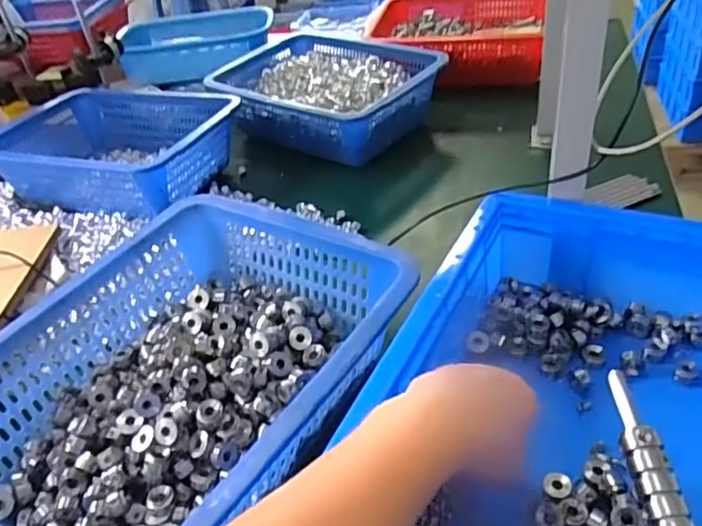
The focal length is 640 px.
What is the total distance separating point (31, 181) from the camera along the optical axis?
2.919 feet

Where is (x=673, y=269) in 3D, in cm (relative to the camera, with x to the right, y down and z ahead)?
(27.8, 0.6, 54.9)

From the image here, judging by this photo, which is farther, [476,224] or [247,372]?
[476,224]

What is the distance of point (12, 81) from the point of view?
118.1 centimetres

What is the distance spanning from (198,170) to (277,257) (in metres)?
0.276

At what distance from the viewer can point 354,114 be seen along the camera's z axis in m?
0.837

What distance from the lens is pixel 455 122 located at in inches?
37.89

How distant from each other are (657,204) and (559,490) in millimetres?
428

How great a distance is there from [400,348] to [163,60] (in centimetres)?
89.5

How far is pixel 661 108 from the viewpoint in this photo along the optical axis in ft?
7.330

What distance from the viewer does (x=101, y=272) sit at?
0.574m

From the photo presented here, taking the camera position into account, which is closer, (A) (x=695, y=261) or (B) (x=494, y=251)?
(A) (x=695, y=261)

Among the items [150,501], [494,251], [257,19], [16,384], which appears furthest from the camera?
[257,19]

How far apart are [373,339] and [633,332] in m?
0.257

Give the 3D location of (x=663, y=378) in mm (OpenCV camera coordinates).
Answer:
(260, 96, 529)

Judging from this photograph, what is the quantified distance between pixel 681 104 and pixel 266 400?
2.110m

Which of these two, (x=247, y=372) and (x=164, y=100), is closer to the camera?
(x=247, y=372)

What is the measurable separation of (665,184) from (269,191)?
504mm

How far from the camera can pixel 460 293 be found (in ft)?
1.731

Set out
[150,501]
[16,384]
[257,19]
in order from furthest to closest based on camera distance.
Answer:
[257,19]
[16,384]
[150,501]

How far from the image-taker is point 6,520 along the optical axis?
0.484 m

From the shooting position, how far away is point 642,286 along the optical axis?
1.875 feet

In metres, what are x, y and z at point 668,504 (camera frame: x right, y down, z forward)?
(0.147, 0.112, 0.295)
